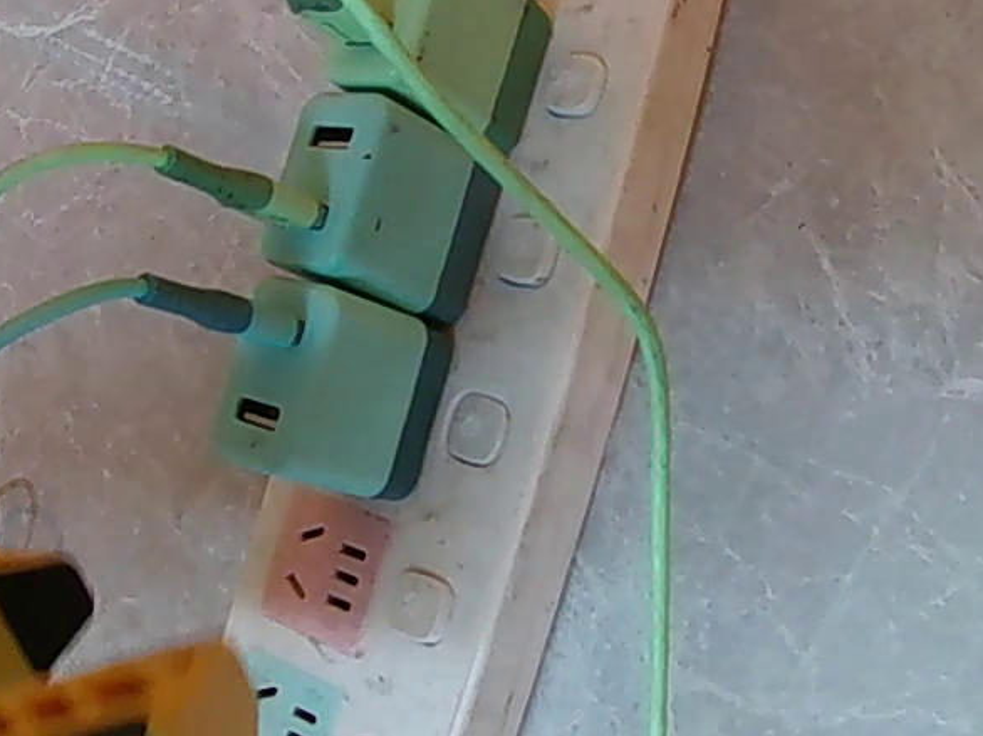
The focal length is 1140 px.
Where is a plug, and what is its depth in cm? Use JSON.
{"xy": [408, 203], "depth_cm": 23.8}
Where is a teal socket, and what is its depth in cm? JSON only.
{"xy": [468, 25], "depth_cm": 23.9}
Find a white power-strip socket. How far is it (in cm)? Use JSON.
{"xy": [393, 710], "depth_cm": 24.8}
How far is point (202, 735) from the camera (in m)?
0.16
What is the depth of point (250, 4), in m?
0.39
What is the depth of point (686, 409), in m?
0.25
